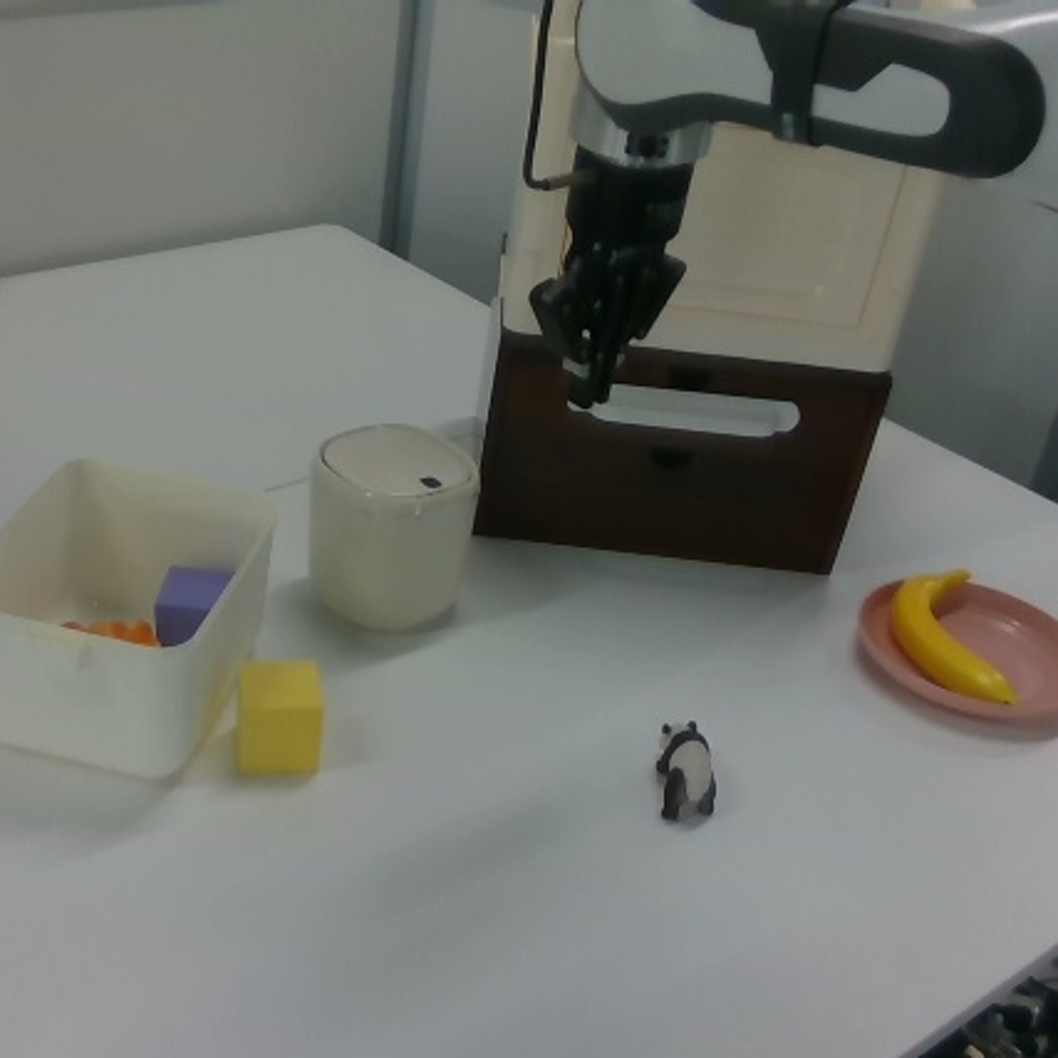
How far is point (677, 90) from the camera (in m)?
0.75
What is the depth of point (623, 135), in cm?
90.0
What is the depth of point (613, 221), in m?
0.94
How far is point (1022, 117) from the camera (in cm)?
64.3
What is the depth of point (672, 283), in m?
1.02
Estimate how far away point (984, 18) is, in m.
0.65
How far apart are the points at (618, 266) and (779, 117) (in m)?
0.26
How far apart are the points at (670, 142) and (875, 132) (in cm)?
22.9
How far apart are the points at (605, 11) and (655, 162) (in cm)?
16.1
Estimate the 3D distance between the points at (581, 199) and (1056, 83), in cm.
34.9
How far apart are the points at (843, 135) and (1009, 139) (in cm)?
7.6
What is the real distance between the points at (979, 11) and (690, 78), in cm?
13.6
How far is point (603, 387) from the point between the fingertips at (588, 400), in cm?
1.4
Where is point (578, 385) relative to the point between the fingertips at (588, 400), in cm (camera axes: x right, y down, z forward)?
-1.0, -0.7, -2.4
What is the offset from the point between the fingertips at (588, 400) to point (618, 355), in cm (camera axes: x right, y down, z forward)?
1.7, -2.8, -2.1
